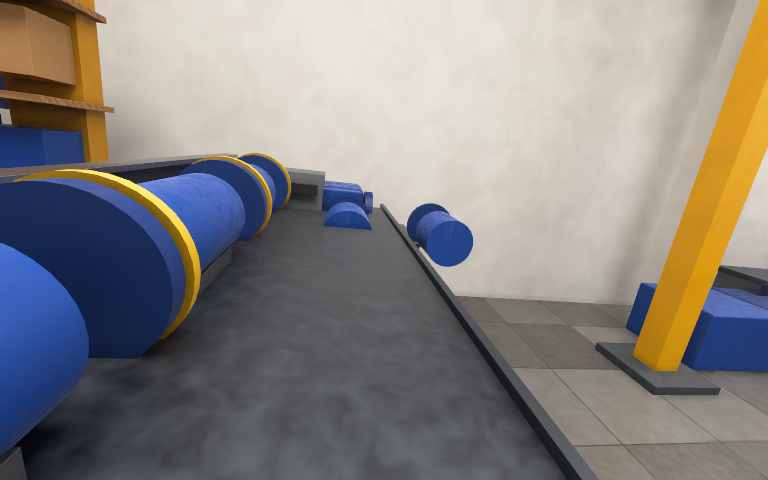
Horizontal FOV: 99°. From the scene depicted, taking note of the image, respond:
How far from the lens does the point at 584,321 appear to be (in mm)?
3026

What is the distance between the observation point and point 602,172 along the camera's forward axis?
3.093m

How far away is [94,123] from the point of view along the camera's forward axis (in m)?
1.804

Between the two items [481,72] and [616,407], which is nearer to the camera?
[616,407]

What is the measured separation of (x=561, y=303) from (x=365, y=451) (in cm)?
347.5

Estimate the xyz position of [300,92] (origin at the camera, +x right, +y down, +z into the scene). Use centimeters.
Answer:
(-64.9, -114.6, 256.8)

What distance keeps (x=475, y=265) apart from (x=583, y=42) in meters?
2.087

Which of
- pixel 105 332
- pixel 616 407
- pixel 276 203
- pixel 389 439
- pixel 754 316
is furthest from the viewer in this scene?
pixel 754 316

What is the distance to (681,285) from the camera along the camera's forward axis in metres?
2.125

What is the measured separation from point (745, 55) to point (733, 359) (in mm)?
2085

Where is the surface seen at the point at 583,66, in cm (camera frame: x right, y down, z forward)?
(169.2, -147.1, 280.3)

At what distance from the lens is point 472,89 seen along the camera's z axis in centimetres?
273.4

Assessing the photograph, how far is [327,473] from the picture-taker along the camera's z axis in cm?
41.4

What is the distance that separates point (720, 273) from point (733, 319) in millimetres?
1177

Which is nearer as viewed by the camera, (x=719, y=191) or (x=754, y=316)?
(x=719, y=191)

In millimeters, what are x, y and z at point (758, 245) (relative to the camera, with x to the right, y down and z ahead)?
(4045, 59, 3571)

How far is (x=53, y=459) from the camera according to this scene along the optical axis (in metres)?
0.390

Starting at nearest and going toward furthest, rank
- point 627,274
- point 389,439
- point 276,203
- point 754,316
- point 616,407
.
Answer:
point 389,439 → point 276,203 → point 616,407 → point 754,316 → point 627,274

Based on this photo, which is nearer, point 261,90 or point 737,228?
point 261,90

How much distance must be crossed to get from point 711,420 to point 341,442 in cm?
256.9

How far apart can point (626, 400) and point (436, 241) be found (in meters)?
1.555

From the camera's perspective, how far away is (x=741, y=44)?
249.3cm

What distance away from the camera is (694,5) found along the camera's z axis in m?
2.788
